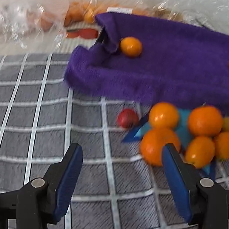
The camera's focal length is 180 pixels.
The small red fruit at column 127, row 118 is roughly 2.5 cm across.
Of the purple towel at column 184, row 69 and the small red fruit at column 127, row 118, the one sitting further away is the purple towel.
